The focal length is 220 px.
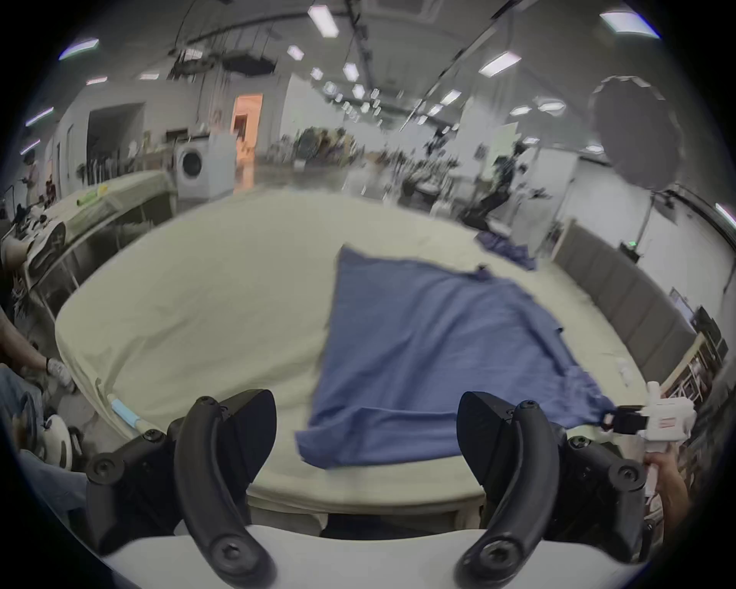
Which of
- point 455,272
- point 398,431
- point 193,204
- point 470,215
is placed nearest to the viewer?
point 398,431

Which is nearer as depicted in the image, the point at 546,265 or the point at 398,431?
the point at 398,431

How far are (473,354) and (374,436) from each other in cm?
21.0

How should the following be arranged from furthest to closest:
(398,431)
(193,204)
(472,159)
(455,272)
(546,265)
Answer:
(472,159), (193,204), (546,265), (455,272), (398,431)

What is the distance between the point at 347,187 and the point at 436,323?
4028mm

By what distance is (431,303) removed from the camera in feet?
1.31

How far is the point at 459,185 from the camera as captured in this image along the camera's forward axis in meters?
3.69

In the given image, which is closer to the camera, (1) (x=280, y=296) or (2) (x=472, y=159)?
(1) (x=280, y=296)

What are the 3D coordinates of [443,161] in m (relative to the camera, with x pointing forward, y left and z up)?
(3.417, -1.416, 2.501)

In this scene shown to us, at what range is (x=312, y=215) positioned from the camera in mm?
692

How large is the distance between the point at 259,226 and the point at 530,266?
42.44 inches

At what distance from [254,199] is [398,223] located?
0.60 meters

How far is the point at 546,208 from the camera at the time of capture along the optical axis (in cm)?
223.6

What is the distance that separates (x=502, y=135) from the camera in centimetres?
283.5

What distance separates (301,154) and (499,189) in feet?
19.23

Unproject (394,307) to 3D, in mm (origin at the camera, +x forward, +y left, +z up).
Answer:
(369, -45, -21)

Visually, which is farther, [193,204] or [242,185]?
[242,185]

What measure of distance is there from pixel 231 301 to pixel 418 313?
310 mm

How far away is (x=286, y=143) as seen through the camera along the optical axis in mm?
5385

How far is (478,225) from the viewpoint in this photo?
8.010 ft

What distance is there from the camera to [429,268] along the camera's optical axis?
20.97 inches

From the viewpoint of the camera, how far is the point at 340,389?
232mm

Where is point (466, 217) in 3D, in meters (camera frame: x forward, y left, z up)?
(2.545, -1.285, 1.012)
